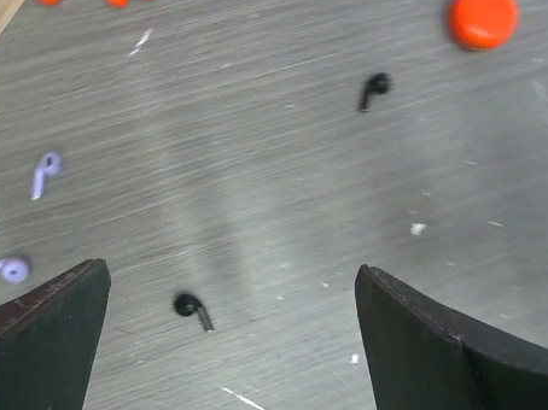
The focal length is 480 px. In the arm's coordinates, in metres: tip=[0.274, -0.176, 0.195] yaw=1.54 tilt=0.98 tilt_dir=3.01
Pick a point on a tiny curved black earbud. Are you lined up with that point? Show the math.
Tiny curved black earbud: at (186, 304)
Going straight down, the gripper lands at: (192, 267)
Gap right in the picture ≈ -0.005 m
Gap up in the picture ≈ -0.025 m
Picture right, in the arm's axes = (cos(yaw), sin(yaw)) = (cos(1.54), sin(1.54)) = (0.031, 1.000)
Picture up, in the arm's axes = (-sin(yaw), cos(yaw)) = (-1.000, 0.031)
Move = gap right × picture right + gap up × picture up = -0.005 × (0.031, 1.000) + (-0.025) × (-1.000, 0.031) = (0.025, -0.006) m
Goal = tip + move = (0.274, -0.176) + (0.025, -0.006) = (0.299, -0.182) m
Distance to move = √(0.025² + (-0.006)²) = 0.026 m
Lined up (within 0.02 m)? 0.026 ≥ 0.02, so no
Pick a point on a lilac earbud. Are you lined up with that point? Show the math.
Lilac earbud: at (50, 165)
Going straight down, the gripper lands at: (192, 267)
Gap right in the picture ≈ -0.096 m
Gap up in the picture ≈ 0.066 m
Picture right, in the arm's axes = (cos(yaw), sin(yaw)) = (cos(1.54), sin(1.54)) = (0.031, 1.000)
Picture up, in the arm's axes = (-sin(yaw), cos(yaw)) = (-1.000, 0.031)
Move = gap right × picture right + gap up × picture up = -0.096 × (0.031, 1.000) + 0.066 × (-1.000, 0.031) = (-0.069, -0.094) m
Goal = tip + move = (0.274, -0.176) + (-0.069, -0.094) = (0.205, -0.270) m
Distance to move = √((-0.069)² + (-0.094)²) = 0.117 m
Lined up (within 0.02 m)? 0.117 ≥ 0.02, so no
